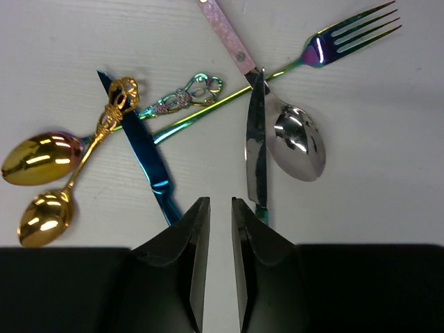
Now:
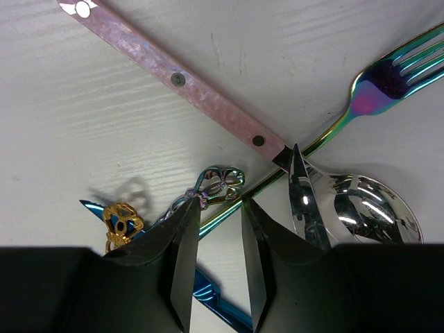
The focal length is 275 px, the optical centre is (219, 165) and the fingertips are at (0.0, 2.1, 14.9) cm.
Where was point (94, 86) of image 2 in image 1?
out of view
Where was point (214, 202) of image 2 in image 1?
[195, 103]
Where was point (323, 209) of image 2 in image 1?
[268, 122]
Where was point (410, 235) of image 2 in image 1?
[317, 158]
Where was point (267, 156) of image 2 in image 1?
[242, 70]
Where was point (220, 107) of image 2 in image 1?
[224, 24]
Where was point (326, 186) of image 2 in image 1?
[274, 107]
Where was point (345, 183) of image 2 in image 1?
[287, 110]
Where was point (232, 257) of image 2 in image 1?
[193, 160]
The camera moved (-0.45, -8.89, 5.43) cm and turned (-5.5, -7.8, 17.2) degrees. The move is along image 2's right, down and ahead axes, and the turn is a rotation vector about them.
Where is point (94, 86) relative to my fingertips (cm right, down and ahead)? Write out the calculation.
Same point in image 1: out of view, so can't triangulate
Depth by eye: about 13.2 cm
Right of the camera = (x - centre x) * depth / focal length = (94 - 219) * 13.2 / 275 = -6.0 cm
Down from the camera = (y - centre y) * depth / focal length = (86 - 165) * 13.2 / 275 = -3.8 cm
Offset = (right, down, depth) - fingertips = (-6.0, -3.8, 13.2) - (0.0, 2.1, 14.9) = (-6.0, -5.9, -1.7) cm
Between the fingers? no
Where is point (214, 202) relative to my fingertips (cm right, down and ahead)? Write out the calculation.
Same point in image 1: (195, 103)
Lens distortion: small
Without the rotation = (195, 103) rotated by (5.5, 7.8, -17.2) degrees = (210, 80)
Parallax in y = 80 - 202 = -122 px
Pixels from centre = 80 - 165 = -85 px
Depth = (focal length * move down - pixels from centre * move ahead) / parallax = (275 * (-8.89) - (-85) * 5.43) / (-122) = (-2444.75 - (-461.55)) / (-122) = -1983.2 / (-122) = 16.3 cm
Right of the camera = (x - centre x) * depth / focal length = (214 - 219) * 16.3 / 275 = -0.3 cm
Down from the camera = (y - centre y) * depth / focal length = (202 - 165) * 16.3 / 275 = 2.2 cm
Offset = (right, down, depth) - fingertips = (-0.3, 2.2, 16.3) - (0.0, 2.1, 14.9) = (-0.3, 0.1, 1.4) cm
Between the fingers? maybe
